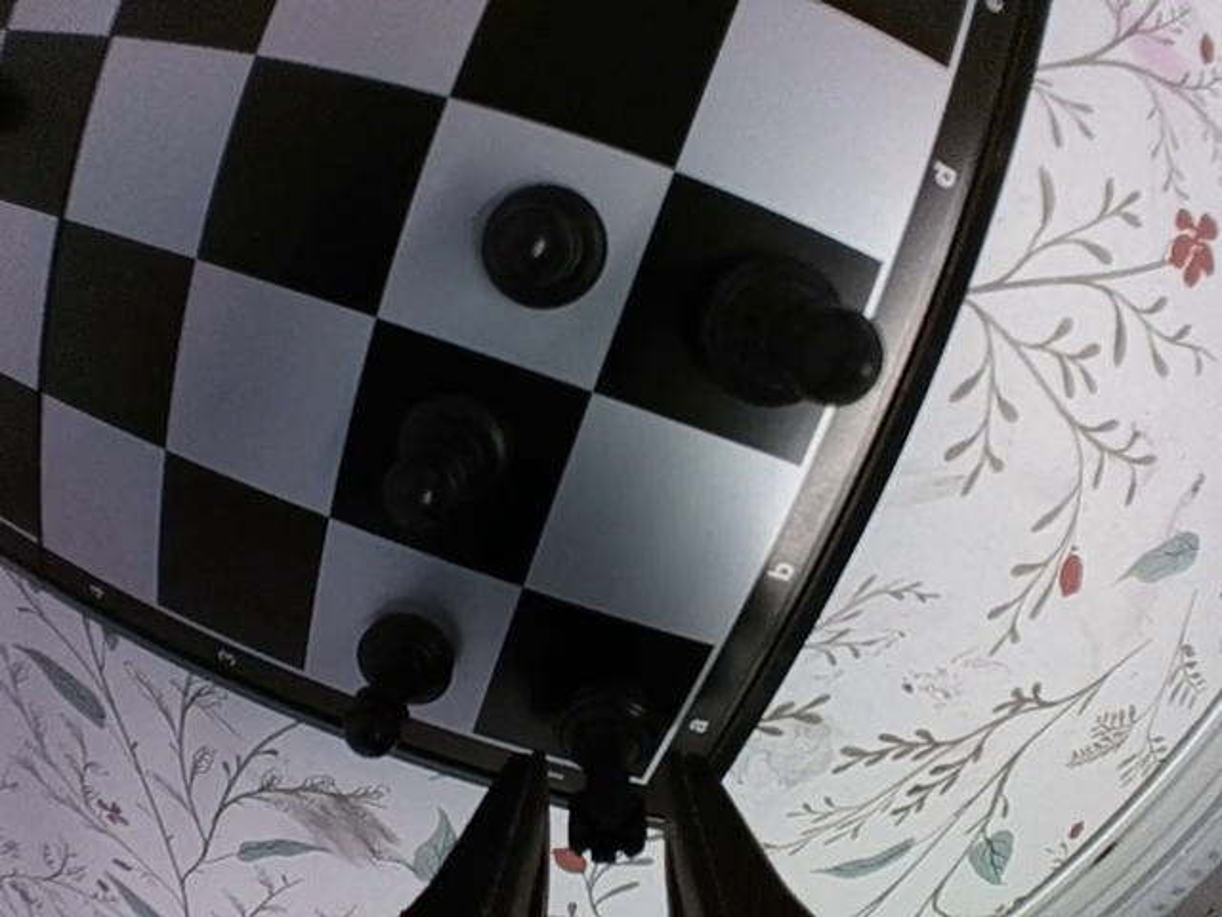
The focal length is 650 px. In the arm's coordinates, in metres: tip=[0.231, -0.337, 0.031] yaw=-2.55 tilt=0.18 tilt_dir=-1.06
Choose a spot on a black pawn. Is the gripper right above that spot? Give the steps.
Black pawn: at (405, 654)
Going straight down, the gripper lands at: (607, 779)
Error right in the picture ~ -0.030 m
Error up in the picture ~ 0.020 m
Picture right, in the arm's axes = (cos(yaw), sin(yaw)) = (cos(-2.55), sin(-2.55)) = (-0.830, -0.558)
Picture up, in the arm's axes = (-sin(yaw), cos(yaw)) = (0.558, -0.830)
Move = error right * picture right + error up * picture up = -0.030 * (-0.830, -0.558) + 0.020 * (0.558, -0.830) = (0.036, 0.000) m
New position = tip + move = (0.231, -0.337) + (0.036, 0.000) = (0.267, -0.337) m
Length of the move = sqrt(0.036**2 + 0.000**2) = 0.036 m
Lined up (within 0.02 m)? 0.036 >= 0.02, so no
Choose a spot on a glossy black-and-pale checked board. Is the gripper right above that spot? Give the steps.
Glossy black-and-pale checked board: at (249, 186)
Going straight down, the gripper lands at: (607, 779)
Error right in the picture ~ -0.050 m
Error up in the picture ~ 0.090 m
Picture right, in the arm's axes = (cos(yaw), sin(yaw)) = (cos(-2.55), sin(-2.55)) = (-0.830, -0.558)
Picture up, in the arm's axes = (-sin(yaw), cos(yaw)) = (0.558, -0.830)
Move = error right * picture right + error up * picture up = -0.050 * (-0.830, -0.558) + 0.090 * (0.558, -0.830) = (0.092, -0.047) m
New position = tip + move = (0.231, -0.337) + (0.092, -0.047) = (0.323, -0.384) m
Length of the move = sqrt(0.092**2 + (-0.047)**2) = 0.103 m
Lined up (within 0.02 m)? 0.103 >= 0.02, so no
